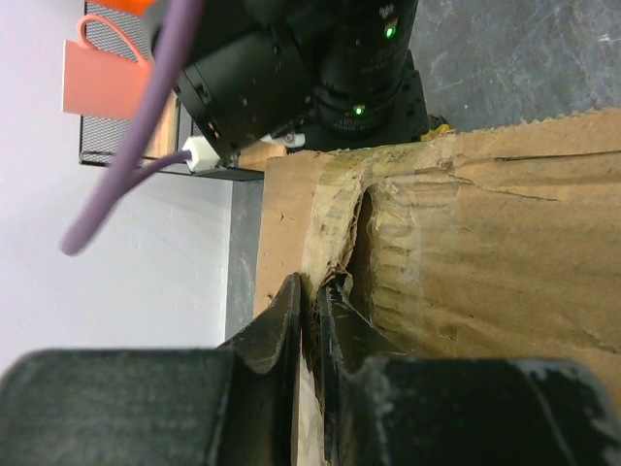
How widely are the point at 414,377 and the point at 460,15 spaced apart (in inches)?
14.32

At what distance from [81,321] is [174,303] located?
14.7 centimetres

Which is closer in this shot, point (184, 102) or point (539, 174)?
point (539, 174)

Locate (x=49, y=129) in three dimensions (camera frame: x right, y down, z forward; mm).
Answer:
(-406, -159, 570)

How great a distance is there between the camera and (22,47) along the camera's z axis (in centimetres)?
54.7

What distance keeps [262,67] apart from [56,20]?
60.4cm

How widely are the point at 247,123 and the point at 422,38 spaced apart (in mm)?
257

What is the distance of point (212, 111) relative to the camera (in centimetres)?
16.2

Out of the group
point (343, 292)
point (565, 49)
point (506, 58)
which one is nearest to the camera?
point (343, 292)

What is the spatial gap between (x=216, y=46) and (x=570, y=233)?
0.141 metres

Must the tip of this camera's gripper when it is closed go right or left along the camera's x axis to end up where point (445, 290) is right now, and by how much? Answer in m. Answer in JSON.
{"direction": "right", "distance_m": 0.037}

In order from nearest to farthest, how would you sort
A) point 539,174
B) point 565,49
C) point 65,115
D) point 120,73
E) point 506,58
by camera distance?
point 539,174
point 565,49
point 506,58
point 120,73
point 65,115

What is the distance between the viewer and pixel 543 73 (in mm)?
262

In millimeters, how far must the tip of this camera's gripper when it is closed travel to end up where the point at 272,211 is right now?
55

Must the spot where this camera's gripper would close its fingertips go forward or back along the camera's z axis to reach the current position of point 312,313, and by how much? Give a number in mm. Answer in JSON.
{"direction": "back", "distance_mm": 47}

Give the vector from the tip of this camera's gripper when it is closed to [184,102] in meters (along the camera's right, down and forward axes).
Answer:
(-0.053, -0.074, 0.009)

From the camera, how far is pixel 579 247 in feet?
0.253

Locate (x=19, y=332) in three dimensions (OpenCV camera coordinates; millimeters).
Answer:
(-446, 147, 565)

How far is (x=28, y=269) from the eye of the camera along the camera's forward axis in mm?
567

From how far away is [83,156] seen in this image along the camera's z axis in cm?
52.6

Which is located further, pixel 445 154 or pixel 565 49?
pixel 565 49

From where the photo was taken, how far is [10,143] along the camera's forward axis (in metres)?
0.546

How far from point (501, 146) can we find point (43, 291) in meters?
0.683

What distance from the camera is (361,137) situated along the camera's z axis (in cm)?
24.6

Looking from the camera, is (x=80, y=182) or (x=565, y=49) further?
(x=80, y=182)

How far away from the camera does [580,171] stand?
0.078m

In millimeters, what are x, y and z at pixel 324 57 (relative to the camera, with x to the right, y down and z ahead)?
(4, -82, 176)
